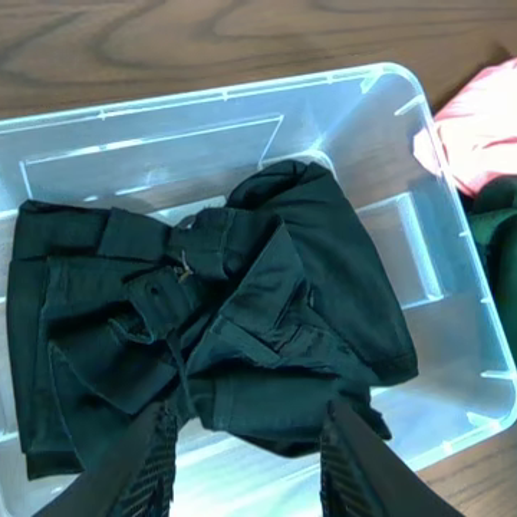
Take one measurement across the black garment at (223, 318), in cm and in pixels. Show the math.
Actual span ≈ 29.6 cm
Endpoints: (11, 351), (393, 293)
Apparent span = √((393 - 11)² + (351 - 293)²) = 386 px
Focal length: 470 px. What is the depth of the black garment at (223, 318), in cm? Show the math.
Depth = focal length · actual span / apparent span = 470 · 29.6 / 386 = 36.0 cm
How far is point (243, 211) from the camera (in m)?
0.367
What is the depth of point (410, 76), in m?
0.346
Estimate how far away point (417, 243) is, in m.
0.371
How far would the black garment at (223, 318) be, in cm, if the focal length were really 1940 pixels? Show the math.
Depth = focal length · actual span / apparent span = 1940 · 29.6 / 386 = 148.8 cm
